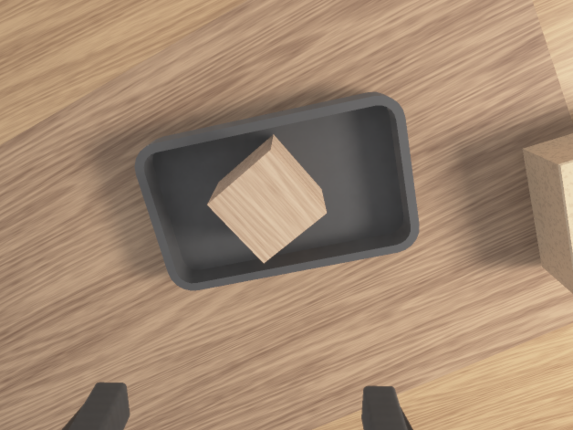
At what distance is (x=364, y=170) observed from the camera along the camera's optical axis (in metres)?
0.271

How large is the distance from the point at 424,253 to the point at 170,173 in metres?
0.158

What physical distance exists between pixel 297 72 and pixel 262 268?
110 millimetres

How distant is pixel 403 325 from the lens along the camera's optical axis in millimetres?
308

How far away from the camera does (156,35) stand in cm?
25.1

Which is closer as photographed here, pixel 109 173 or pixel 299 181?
pixel 299 181

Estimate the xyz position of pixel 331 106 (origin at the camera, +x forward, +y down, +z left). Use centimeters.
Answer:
(24.2, -5.5, -2.3)

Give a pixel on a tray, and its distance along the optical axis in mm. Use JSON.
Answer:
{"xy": [331, 155], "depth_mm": 268}

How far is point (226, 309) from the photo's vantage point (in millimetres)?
305

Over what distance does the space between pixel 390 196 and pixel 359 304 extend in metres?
0.073

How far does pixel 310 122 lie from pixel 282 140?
0.060ft

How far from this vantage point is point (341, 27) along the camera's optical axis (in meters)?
0.249

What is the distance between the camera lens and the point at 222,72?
0.841ft

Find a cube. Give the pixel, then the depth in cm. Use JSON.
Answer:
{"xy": [268, 199], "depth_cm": 23.3}

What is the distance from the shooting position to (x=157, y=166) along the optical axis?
27.1 centimetres

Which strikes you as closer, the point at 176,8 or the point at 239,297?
the point at 176,8

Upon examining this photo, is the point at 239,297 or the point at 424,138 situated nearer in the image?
the point at 424,138

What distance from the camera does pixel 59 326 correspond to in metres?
0.309

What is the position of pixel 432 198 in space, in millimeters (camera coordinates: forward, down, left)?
(279, -10, -85)
